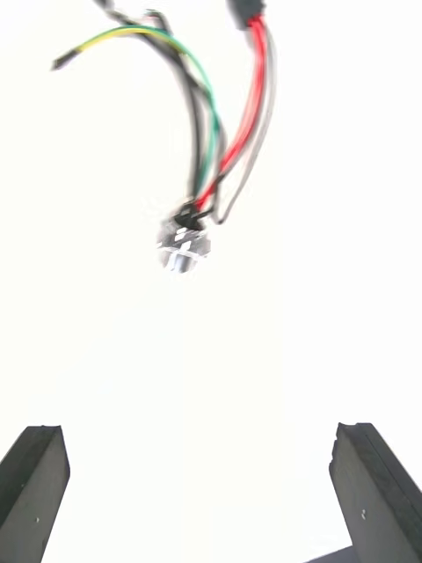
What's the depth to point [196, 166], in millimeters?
About 220 millimeters.
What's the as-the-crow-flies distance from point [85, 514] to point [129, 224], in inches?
I get 9.7 inches.
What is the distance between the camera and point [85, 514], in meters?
0.287 meters, roughly.
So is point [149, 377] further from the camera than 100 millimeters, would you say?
yes
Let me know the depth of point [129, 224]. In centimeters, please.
Roughly 23.1 centimeters from the viewpoint.
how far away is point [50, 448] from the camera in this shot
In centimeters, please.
Roughly 8.8 centimeters.
